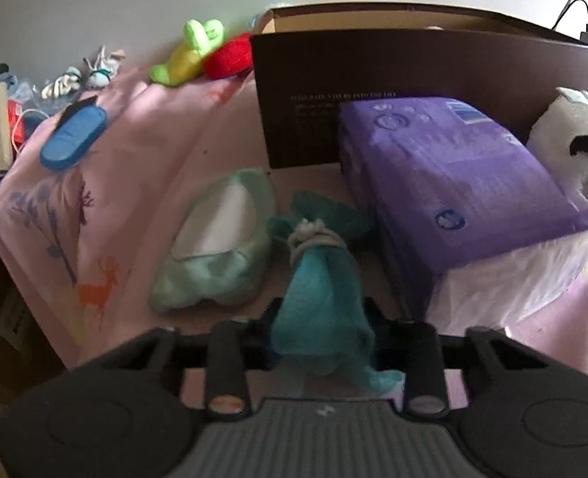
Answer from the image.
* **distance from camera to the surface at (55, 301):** 37 cm
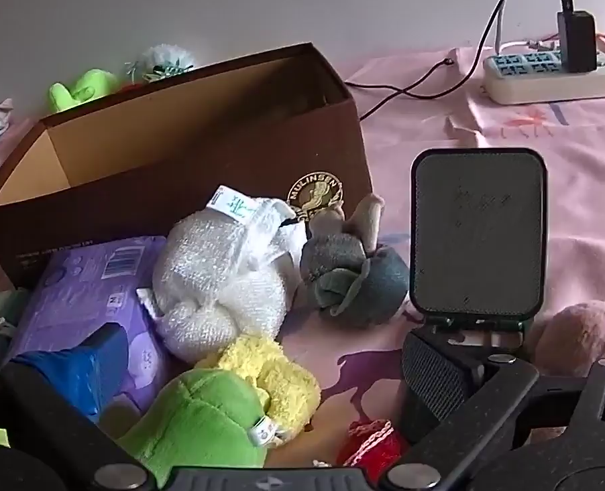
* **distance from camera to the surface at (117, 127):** 52 cm
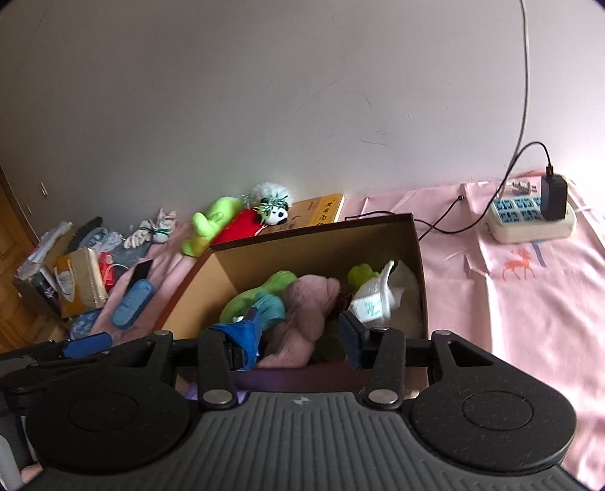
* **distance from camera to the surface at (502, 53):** 35 cm
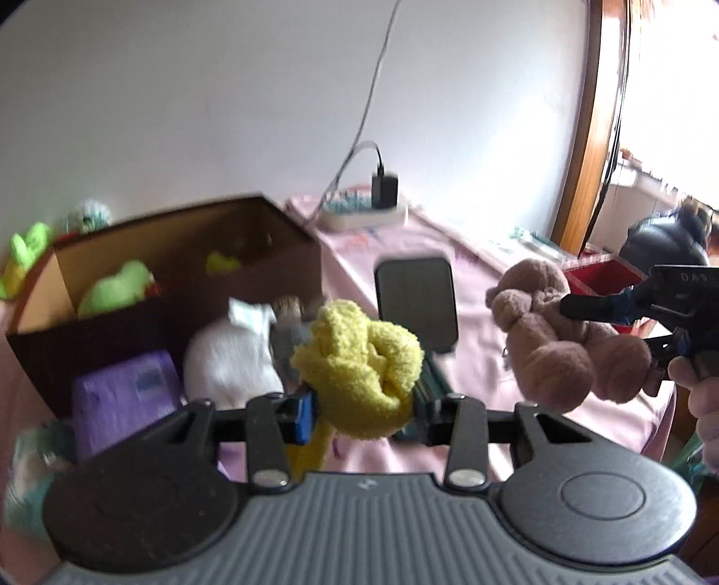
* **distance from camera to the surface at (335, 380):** 11 cm
